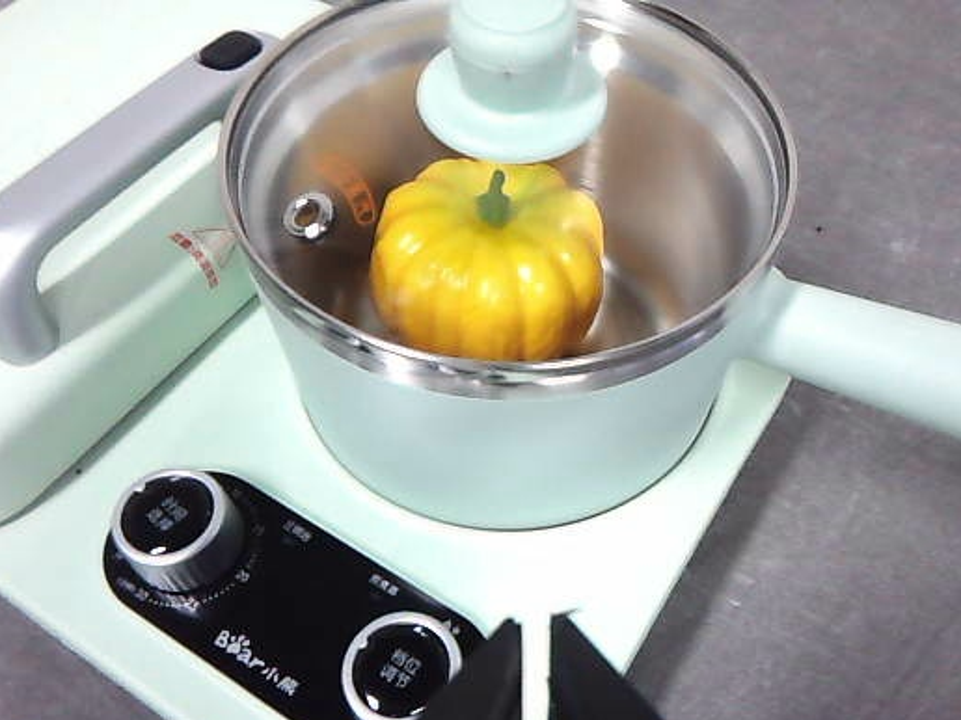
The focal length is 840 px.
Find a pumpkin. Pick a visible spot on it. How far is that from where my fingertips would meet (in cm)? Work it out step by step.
Where the fingertips would meet: pixel (539, 645), depth ≈ 12.3 cm
Pumpkin: pixel (487, 270), depth ≈ 26.0 cm
Ahead = object depth - fingertip depth = 26.0 - 12.3 = 13.7 cm
Right of the fingertips ≈ -1.5 cm
Down from the fingertips ≈ -8.3 cm
Straight-line distance = √(ahead² + right² + down²) = √(13.7² + (-1.5)² + (-8.3)²) = 16.1 cm
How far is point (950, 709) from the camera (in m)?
0.30
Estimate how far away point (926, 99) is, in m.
0.48
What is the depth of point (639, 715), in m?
0.09
